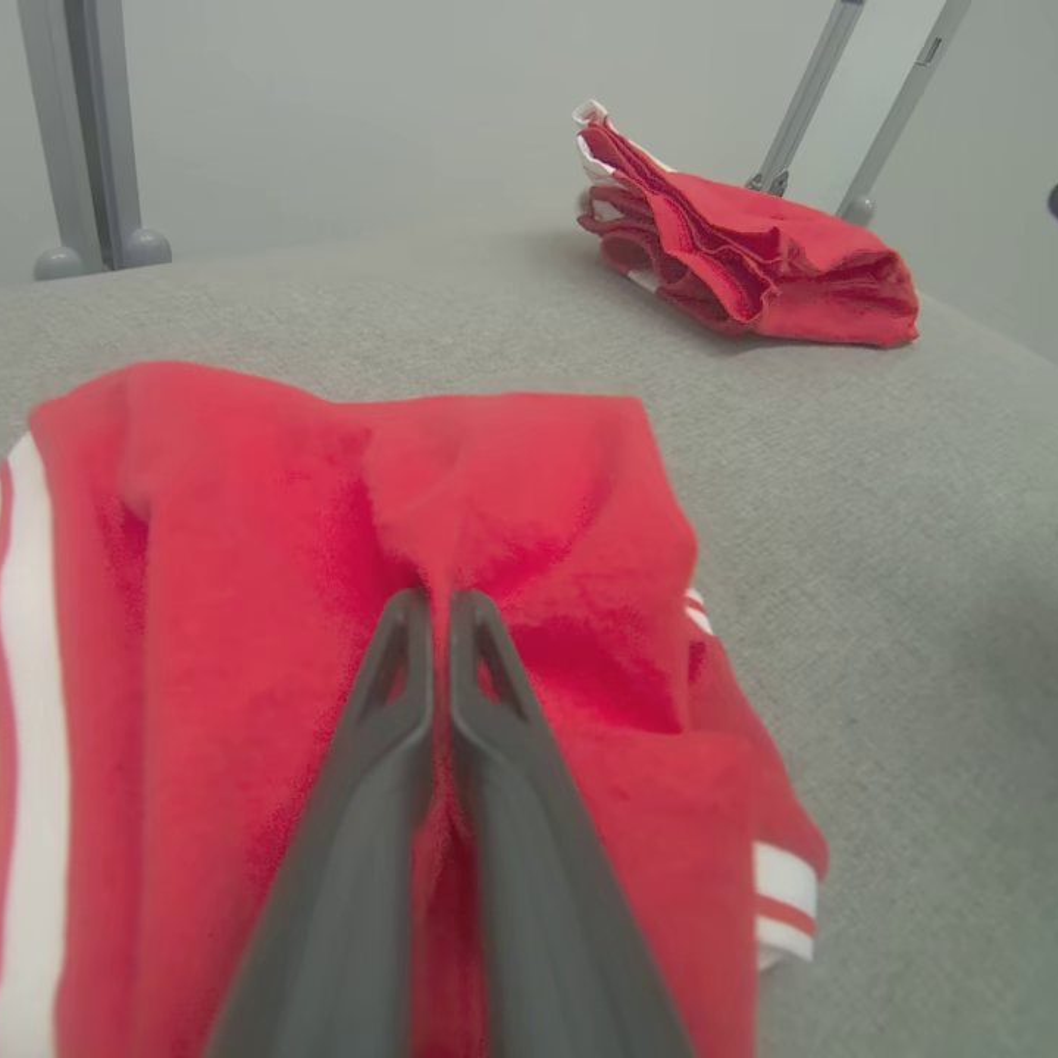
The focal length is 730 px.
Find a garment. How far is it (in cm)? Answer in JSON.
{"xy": [764, 266], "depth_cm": 32.9}
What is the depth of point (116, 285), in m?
0.31
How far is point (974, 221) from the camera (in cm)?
89.2
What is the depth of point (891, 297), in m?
0.38
